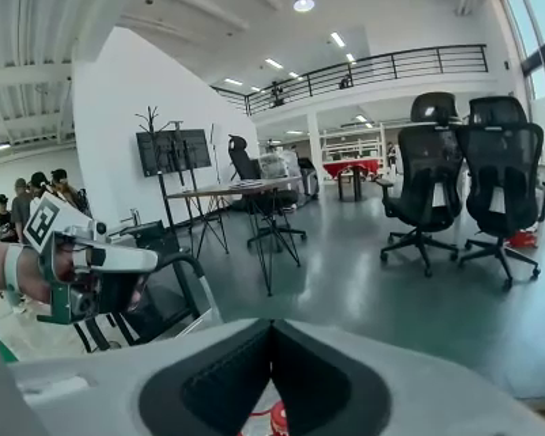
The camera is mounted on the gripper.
I need the actual distance from point [344, 45] to point [447, 342], not the on-screen one. I need it in m. Format: JSON
Answer: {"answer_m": 8.20}
Looking at this photo, what's the depth of point [344, 45] (m)? Format: JSON
Answer: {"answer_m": 5.53}
Range to point [156, 99] (m)? Format: JSON
Answer: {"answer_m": 2.88}
Which has the larger distance to the camera, point [347, 196] or point [447, 342]? Format: JSON
Answer: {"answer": "point [347, 196]"}
Tell me how far into the scene point [401, 93] sits, measured from the camera. I need it in m. Format: JSON
Answer: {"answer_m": 4.31}
Pick the nearer of point [295, 169] and point [222, 74]. Format: JSON
Answer: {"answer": "point [295, 169]"}
